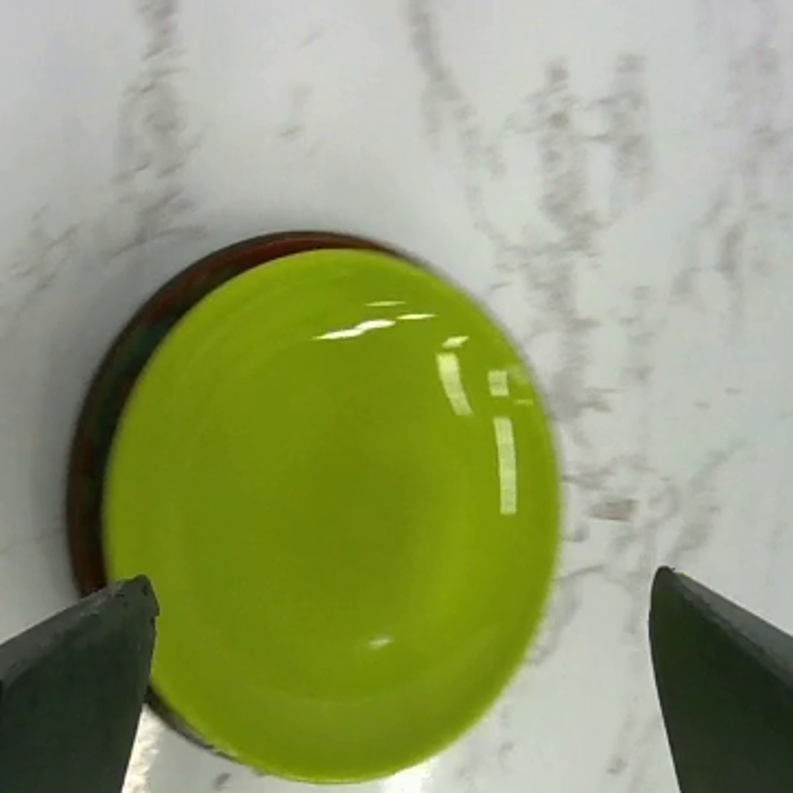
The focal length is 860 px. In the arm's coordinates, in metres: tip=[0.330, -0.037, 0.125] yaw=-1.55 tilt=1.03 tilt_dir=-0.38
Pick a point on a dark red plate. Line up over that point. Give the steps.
Dark red plate: at (92, 453)
Going straight down, the gripper lands at: (204, 567)
Error right in the image ≈ -0.028 m
Error up in the image ≈ 0.031 m
Image right, in the arm's axes = (cos(yaw), sin(yaw)) = (cos(-1.55), sin(-1.55)) = (0.021, -1.000)
Image up, in the arm's axes = (-sin(yaw), cos(yaw)) = (1.000, 0.021)
Move = error right * image right + error up * image up = -0.028 * (0.021, -1.000) + 0.031 * (1.000, 0.021) = (0.030, 0.029) m
Goal = tip + move = (0.330, -0.037) + (0.030, 0.029) = (0.360, -0.008) m
Distance to move = sqrt(0.030^2 + 0.029^2) = 0.042 m
Already lined up (within 0.02 m)? 0.042 >= 0.02, so no
